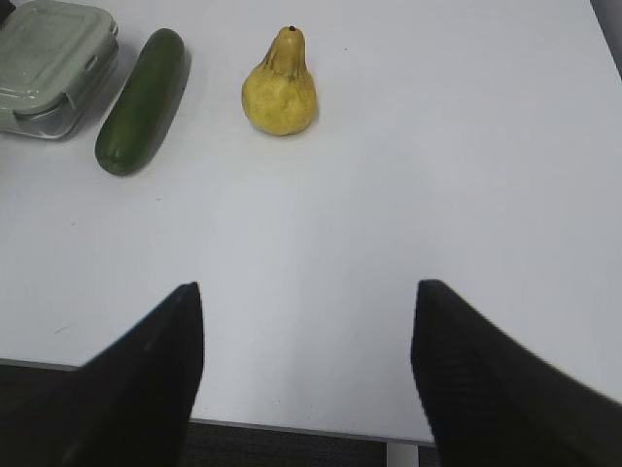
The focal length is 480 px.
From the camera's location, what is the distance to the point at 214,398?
318 millimetres

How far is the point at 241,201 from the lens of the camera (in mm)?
405

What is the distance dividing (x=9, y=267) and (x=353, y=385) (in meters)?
0.274

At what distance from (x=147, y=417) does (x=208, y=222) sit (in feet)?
1.045

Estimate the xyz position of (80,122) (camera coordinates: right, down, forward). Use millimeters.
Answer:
(-219, -88, 452)

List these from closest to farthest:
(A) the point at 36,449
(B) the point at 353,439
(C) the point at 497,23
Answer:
1. (A) the point at 36,449
2. (B) the point at 353,439
3. (C) the point at 497,23

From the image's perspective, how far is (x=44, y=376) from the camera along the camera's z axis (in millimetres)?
330

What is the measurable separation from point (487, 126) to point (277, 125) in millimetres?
201

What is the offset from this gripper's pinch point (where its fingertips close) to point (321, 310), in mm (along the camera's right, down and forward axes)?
(7, 45, 232)

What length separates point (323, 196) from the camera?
1.347ft

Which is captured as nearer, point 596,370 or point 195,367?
point 195,367

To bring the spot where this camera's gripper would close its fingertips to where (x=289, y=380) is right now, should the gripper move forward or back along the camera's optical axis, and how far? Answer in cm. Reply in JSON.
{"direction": "forward", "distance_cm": 20.4}

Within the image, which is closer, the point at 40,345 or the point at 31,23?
the point at 40,345

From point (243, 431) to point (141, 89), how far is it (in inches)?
11.54

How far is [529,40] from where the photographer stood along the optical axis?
1.744 ft

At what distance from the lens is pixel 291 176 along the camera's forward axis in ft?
1.381

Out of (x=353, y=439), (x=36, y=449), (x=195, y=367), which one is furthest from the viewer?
(x=353, y=439)

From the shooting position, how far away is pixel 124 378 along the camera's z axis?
77 mm

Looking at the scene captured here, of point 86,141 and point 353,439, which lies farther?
point 86,141

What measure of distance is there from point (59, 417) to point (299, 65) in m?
0.370

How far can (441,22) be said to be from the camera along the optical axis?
0.546m

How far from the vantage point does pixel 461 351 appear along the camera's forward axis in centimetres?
9.1

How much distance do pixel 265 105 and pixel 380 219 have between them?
0.451ft

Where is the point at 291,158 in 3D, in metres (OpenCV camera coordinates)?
(-0.020, -0.053, 0.433)

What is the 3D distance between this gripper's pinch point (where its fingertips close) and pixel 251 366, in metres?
0.226

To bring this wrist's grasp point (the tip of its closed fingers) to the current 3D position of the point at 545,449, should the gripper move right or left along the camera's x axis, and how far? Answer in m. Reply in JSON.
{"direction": "right", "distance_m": 0.030}

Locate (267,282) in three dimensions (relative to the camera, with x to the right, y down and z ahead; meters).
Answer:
(-0.035, 0.051, 0.364)
